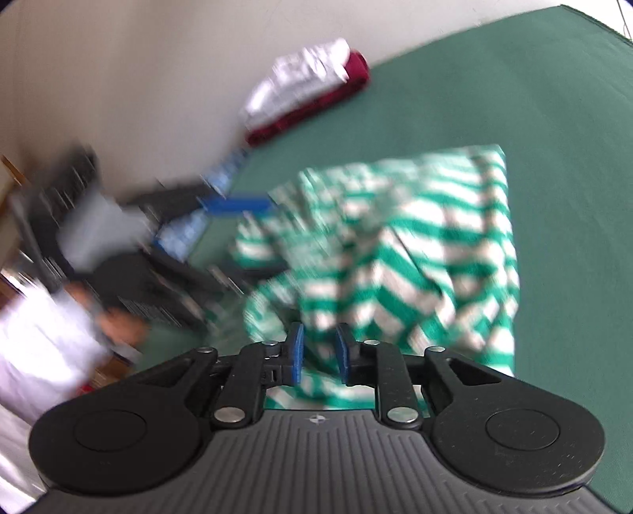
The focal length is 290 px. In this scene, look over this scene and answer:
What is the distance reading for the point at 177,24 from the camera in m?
0.499

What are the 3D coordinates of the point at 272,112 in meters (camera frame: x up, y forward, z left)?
(0.272, 0.506, 0.083)

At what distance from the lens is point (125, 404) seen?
0.052 meters

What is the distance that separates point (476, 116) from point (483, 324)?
231mm

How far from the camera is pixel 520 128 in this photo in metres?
0.201

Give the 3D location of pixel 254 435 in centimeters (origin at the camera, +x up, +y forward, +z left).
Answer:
(-3.6, 5.0, 1.2)

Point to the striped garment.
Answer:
(435, 245)

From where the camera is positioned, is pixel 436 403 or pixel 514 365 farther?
pixel 514 365

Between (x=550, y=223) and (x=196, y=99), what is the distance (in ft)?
2.806

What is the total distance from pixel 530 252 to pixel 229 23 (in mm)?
727

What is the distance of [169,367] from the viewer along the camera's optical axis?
73 millimetres

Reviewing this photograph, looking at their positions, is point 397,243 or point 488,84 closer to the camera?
point 397,243

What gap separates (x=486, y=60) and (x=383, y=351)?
0.429 m

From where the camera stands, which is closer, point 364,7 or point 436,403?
point 436,403

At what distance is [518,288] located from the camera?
0.139m

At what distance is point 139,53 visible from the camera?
57.1cm

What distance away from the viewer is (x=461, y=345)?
12.3 centimetres

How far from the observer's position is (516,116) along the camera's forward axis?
0.690 feet
